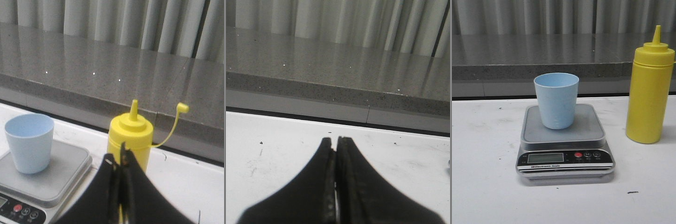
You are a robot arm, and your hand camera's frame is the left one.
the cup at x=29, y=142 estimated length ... 9.9 cm
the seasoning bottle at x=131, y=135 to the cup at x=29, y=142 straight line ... 15.6 cm
